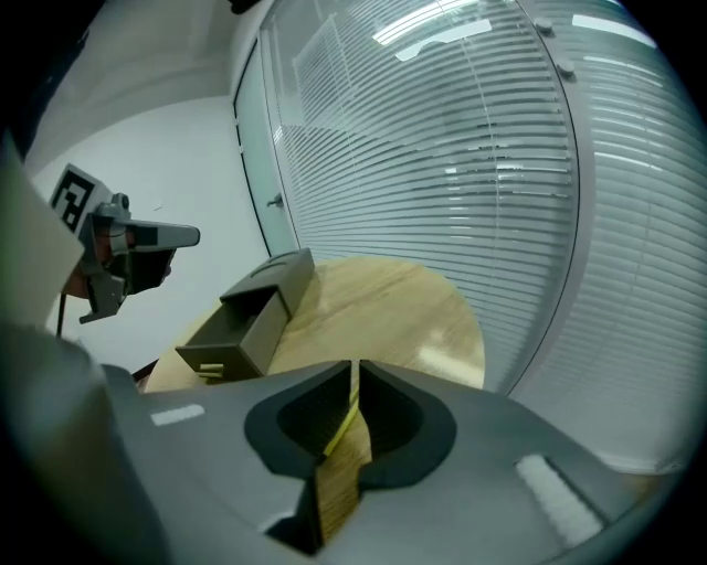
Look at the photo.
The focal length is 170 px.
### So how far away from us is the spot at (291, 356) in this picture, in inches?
7.3

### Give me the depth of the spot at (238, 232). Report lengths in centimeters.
142.1

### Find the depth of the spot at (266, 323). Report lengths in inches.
7.2

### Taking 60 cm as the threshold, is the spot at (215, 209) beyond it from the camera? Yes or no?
Yes

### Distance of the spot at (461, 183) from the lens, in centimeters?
29.9

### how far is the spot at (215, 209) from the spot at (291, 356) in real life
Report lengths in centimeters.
179.4

